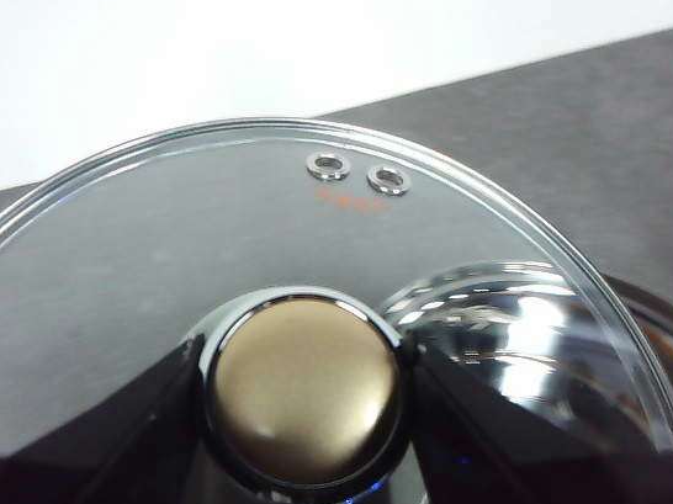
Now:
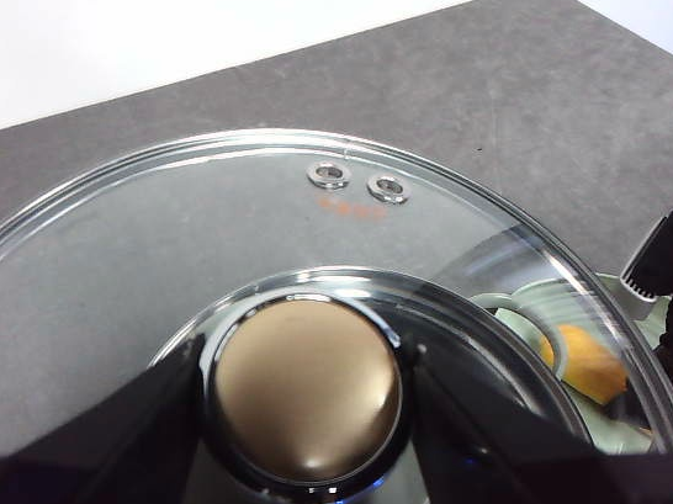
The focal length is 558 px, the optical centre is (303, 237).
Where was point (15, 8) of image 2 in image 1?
[263, 36]
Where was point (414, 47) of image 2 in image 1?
[627, 70]
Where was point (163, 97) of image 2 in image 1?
[370, 114]
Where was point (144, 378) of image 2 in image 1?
on the gripper
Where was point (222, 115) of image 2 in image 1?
[423, 130]
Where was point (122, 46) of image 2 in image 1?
[342, 68]
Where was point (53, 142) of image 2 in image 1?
hidden
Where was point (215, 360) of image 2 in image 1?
moved
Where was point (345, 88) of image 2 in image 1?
[548, 108]
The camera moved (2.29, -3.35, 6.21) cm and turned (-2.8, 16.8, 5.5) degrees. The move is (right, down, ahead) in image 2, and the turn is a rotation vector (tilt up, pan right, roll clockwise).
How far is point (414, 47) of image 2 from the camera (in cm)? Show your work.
In image 1: (627, 70)
Lens distortion: small
Corrected for the turn = (627, 70) rotated by (2.8, -16.8, -5.5) degrees = (422, 40)
Shift in x = 422 - 414 = 8 px, too small to triangulate
Estimated depth ≈ 82.6 cm
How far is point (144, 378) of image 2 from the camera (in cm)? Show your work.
In image 1: it moves with the camera, so can't triangulate
Estimated depth ≈ 10.5 cm
